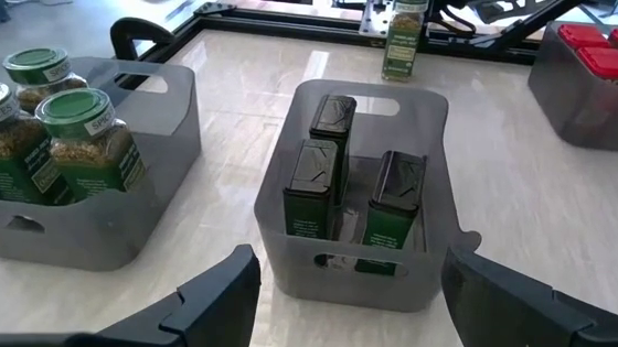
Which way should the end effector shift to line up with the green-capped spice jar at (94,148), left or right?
It's left for the green-capped spice jar at (94,148).
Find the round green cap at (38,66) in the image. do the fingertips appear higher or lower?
The fingertips are lower in the image.
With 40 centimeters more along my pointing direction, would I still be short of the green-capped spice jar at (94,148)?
no
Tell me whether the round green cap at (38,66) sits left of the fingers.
yes
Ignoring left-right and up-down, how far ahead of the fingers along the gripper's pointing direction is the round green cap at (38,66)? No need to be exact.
The round green cap at (38,66) is 0.20 meters ahead.
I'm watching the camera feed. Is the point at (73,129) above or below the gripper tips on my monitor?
In the photo, the point at (73,129) is above the gripper tips.
